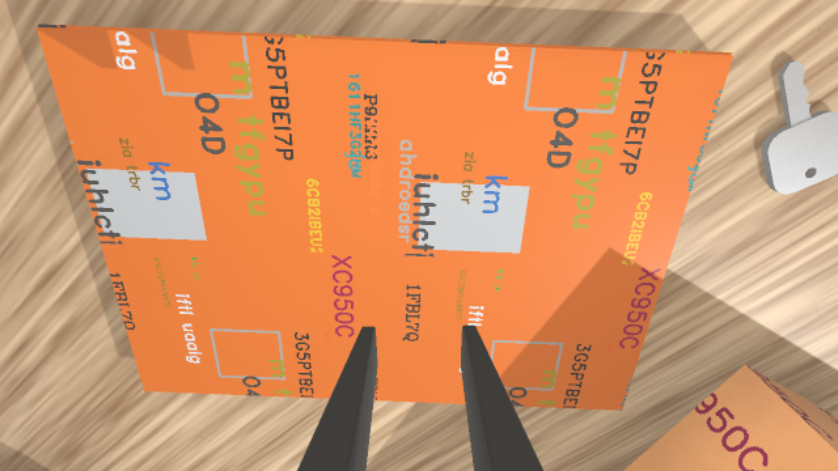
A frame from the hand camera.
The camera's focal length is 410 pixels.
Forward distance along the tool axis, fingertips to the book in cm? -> 6.1
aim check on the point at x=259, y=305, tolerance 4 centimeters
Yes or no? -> No.
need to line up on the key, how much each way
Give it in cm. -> 14.0 to the right, 3.9 up
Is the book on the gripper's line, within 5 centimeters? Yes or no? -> Yes.
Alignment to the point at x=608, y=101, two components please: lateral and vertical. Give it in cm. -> 6.4 to the right, 5.3 up
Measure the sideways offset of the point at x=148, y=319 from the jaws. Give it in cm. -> 11.6 to the left
